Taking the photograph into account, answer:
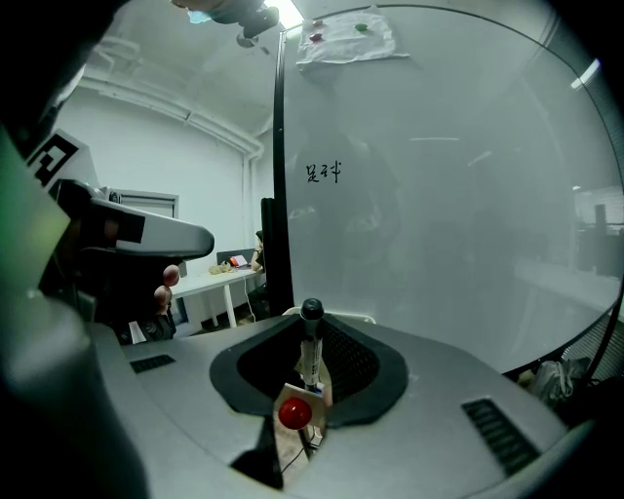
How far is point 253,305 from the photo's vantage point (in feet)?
6.118

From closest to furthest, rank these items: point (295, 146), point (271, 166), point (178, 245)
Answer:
point (178, 245) → point (295, 146) → point (271, 166)

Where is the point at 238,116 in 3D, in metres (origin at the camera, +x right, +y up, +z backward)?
(-1.376, 2.413, -2.038)

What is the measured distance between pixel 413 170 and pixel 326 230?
0.130 m

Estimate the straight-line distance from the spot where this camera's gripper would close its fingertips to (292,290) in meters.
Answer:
0.109

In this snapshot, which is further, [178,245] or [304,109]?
[304,109]

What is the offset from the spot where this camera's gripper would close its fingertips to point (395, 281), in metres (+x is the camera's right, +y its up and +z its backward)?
(0.106, 0.011, -0.052)

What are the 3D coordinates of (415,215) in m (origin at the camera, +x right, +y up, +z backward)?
(0.118, 0.034, -0.145)

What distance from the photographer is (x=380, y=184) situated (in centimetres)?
15.7

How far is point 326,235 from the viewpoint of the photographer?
0.187 metres

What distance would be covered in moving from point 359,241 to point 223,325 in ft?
7.910

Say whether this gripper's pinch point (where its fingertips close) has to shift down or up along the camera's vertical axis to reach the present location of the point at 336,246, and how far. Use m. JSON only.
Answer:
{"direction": "up", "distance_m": 0.053}

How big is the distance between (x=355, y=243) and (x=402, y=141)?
0.140 metres

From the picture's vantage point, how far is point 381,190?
15.7 centimetres

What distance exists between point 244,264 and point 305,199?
7.333ft

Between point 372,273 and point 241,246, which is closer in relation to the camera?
point 372,273

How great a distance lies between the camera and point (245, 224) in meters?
2.427

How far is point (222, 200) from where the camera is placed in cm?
210.0

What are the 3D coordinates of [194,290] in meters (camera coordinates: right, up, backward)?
(-1.111, -0.428, -1.139)

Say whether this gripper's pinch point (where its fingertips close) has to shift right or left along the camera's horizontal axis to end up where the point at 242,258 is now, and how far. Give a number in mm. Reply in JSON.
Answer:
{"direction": "left", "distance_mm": 1087}

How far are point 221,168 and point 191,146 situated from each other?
598 millimetres

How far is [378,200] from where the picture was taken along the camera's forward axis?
159mm

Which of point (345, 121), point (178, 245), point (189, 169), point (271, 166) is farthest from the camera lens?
point (271, 166)

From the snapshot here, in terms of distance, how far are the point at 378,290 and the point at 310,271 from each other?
0.302 feet

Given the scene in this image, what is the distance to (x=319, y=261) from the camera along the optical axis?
193 millimetres

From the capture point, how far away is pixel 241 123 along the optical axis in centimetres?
220.2

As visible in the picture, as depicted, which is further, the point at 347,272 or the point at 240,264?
the point at 240,264
